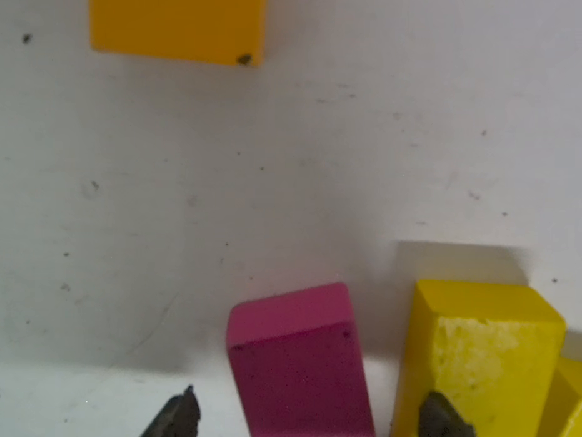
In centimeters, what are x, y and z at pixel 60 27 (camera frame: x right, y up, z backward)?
(-4.6, 3.6, -8.4)

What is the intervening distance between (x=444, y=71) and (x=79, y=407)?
120 mm

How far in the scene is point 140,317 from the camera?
0.357ft

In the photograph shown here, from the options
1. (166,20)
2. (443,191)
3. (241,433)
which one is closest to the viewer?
(166,20)

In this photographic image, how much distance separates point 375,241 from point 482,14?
0.052 meters

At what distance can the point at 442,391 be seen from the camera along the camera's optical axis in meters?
0.099

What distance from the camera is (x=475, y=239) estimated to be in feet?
0.329

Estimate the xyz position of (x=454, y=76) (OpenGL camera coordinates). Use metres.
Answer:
(0.035, 0.028, -0.086)

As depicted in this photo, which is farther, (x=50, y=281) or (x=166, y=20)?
(x=50, y=281)

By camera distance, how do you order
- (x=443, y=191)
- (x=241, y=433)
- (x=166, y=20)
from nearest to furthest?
(x=166, y=20)
(x=443, y=191)
(x=241, y=433)

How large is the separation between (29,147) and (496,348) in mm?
111

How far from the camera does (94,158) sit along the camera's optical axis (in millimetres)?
94

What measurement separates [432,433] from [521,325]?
0.095 feet

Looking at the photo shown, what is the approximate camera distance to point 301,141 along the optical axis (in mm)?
92

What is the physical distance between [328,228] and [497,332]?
43 mm

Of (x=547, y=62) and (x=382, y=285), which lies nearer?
(x=547, y=62)

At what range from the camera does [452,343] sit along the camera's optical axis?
95 millimetres

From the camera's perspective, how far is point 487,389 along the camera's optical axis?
3.89 inches

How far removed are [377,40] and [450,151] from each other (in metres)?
0.028

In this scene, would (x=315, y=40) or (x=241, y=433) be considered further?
(x=241, y=433)

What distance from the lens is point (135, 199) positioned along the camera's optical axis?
9.7 centimetres

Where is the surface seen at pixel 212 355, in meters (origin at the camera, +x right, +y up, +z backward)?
(-0.020, -0.033, -0.113)

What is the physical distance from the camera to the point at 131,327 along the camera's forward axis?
0.110 meters
